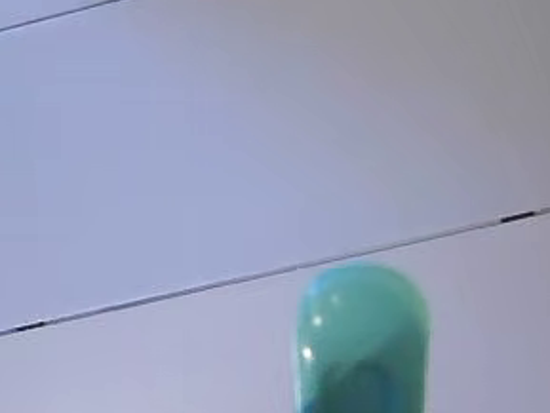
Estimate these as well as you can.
(1) Report the point-to-point distance between point 280,29 and point 385,78. Use millimetres.
Solution: 147 millimeters
(2) Is point 48,354 less than 2000 millimeters away from where the picture was taken?
Solution: yes
(3) Camera-to-point 212,170 range, in millimetres?
Solution: 1209 millimeters
(4) Depth estimate for point 354,235, please. Use millimetres.
Solution: 1164 millimeters
(5) Is point 385,78 more than 2000 millimeters from where the picture was taken?
Solution: no
(6) What's the length of the vector from point 354,235 to point 383,58, in millimetres?
Solution: 222 millimeters
(7) how far apart point 48,354 and point 196,286
Use millimetres.
Solution: 221 millimeters
